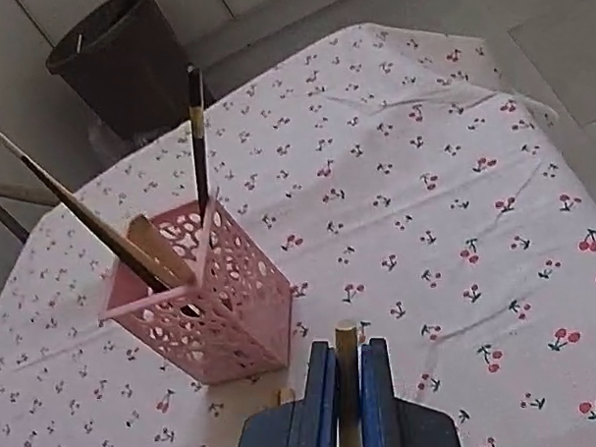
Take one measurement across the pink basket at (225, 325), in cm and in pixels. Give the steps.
Real size ≈ 9.4 cm
Edges: (170, 361), (250, 237)
Apparent size = √((250 - 170)² + (361 - 237)²) = 148 px
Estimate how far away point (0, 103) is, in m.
1.003
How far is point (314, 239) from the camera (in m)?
0.442
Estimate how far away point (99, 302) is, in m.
0.507
